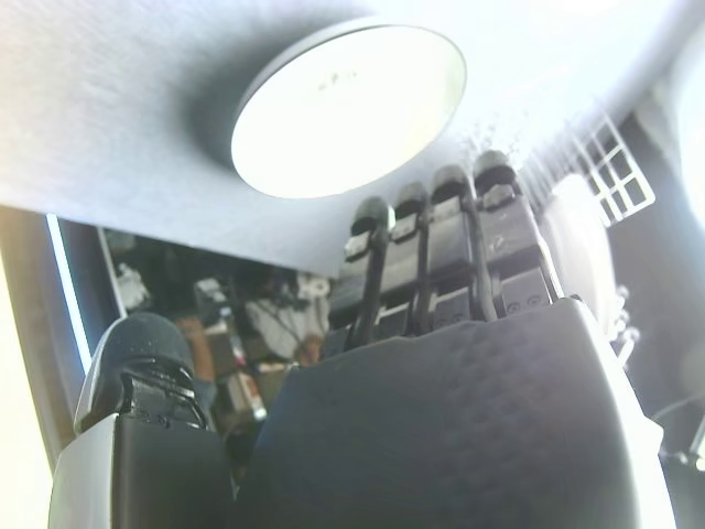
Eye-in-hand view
The camera is separated from pixel 128,51 by 17.9 cm.
The estimated depth of pixel 262,45 from the camera is 21.1 cm.
The segment joining pixel 262,45 and pixel 303,52 has a length of 2.4 cm.
Going straight from pixel 128,51 to pixel 664,330 covers 82.6 cm.
The distance from the camera to pixel 664,330 is 65.1 cm.
The image puts pixel 18,108 at a depth of 18.0 cm.
